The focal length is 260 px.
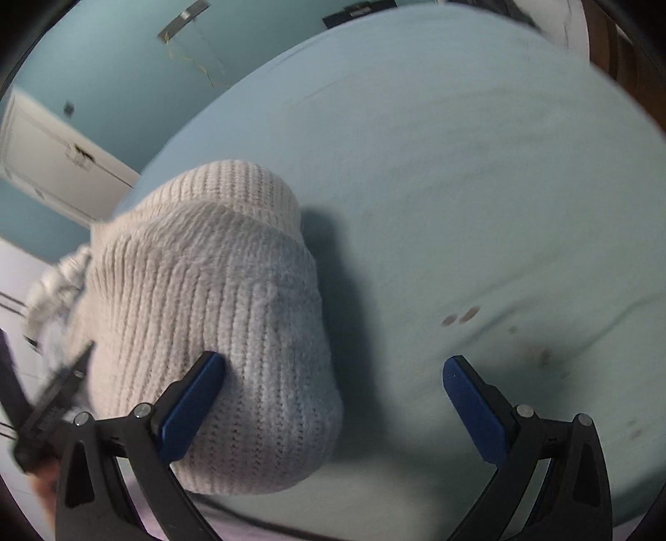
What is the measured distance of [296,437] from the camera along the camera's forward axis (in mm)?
99

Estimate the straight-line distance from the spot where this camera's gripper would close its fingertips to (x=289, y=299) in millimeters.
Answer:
37

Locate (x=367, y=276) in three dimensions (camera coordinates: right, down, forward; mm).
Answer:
(22, -5, 165)

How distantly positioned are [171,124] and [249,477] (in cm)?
193.6

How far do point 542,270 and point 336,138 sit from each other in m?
0.212

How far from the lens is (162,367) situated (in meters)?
0.088

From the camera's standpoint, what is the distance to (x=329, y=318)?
169 mm

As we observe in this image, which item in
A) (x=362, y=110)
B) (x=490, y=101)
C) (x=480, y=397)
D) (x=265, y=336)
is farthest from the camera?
(x=362, y=110)

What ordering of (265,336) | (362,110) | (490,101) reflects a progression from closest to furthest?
(265,336) < (490,101) < (362,110)

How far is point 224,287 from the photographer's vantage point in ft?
0.346

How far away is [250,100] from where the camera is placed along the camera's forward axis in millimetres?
395

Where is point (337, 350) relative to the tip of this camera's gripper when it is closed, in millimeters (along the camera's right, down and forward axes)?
(1, 6, 29)

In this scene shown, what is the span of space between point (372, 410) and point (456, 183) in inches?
6.31

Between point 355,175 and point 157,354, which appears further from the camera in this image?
point 355,175

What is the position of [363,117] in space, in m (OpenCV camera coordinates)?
(0.029, -0.168, 0.219)

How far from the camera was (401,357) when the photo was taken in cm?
13.9

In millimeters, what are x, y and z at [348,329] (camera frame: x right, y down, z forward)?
(9, 29, 160)

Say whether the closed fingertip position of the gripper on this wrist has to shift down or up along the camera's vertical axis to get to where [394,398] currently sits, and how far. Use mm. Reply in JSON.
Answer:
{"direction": "down", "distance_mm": 29}

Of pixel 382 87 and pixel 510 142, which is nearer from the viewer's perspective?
pixel 510 142

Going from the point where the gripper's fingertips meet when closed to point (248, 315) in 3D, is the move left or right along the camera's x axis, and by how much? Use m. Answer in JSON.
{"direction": "left", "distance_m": 0.038}

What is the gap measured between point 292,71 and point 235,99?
179 millimetres

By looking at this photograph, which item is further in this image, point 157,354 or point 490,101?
point 490,101

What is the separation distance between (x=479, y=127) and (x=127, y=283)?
0.262m

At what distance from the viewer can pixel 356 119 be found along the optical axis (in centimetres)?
22.2

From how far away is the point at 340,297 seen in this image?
0.556ft

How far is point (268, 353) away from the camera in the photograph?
0.105 metres

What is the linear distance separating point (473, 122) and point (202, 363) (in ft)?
0.827
